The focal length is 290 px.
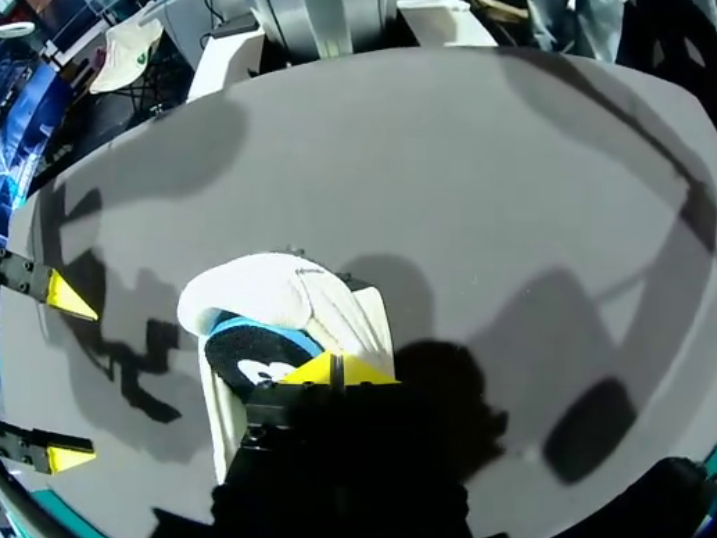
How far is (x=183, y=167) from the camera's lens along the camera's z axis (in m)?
0.250

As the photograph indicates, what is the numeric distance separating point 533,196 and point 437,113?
0.364ft

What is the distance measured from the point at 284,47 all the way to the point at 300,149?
0.522 metres

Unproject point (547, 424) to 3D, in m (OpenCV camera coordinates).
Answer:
(0.140, 0.119, 0.163)

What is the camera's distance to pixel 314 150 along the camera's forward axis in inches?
9.20

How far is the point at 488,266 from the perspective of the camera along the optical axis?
195 millimetres

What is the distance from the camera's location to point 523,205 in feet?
0.661

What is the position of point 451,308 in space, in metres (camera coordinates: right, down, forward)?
(0.063, 0.028, 0.193)

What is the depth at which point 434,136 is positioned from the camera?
0.733ft

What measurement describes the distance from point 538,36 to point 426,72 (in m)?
0.885

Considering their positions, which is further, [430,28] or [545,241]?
[430,28]

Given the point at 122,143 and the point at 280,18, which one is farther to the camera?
the point at 280,18

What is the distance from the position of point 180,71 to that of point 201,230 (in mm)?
2013

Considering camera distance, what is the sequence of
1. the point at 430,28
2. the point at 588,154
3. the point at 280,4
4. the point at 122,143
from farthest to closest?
the point at 430,28, the point at 280,4, the point at 122,143, the point at 588,154

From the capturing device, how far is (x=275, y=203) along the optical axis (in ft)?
0.743

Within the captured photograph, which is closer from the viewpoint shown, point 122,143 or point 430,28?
point 122,143

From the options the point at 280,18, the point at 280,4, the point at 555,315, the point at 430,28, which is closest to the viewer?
the point at 555,315

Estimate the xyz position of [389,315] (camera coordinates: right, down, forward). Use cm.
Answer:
(2.1, 3.1, 19.7)

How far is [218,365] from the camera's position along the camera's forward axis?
11.6 centimetres

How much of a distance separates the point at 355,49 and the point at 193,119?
0.430m

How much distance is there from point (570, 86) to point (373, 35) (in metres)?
0.471

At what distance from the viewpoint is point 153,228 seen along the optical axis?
0.239 metres

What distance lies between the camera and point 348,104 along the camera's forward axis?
24.2 centimetres
